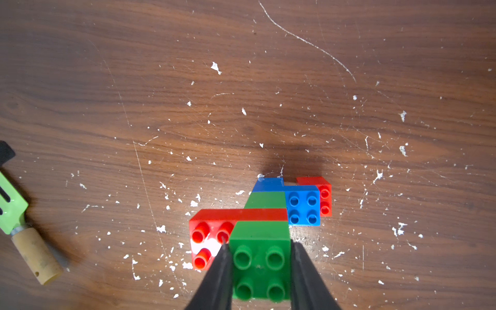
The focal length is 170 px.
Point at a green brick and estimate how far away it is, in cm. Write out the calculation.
Location: (266, 199)
Endpoints: (247, 200), (285, 200)
Size in the image = 285 − 247 = 38 px
Real size ≈ 2.9 cm
Depth = focal length × real size ÷ size in the image = 170 × 2.9 ÷ 38 = 13.0 cm
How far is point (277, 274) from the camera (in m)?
0.079
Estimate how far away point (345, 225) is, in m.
0.212
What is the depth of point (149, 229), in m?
0.240
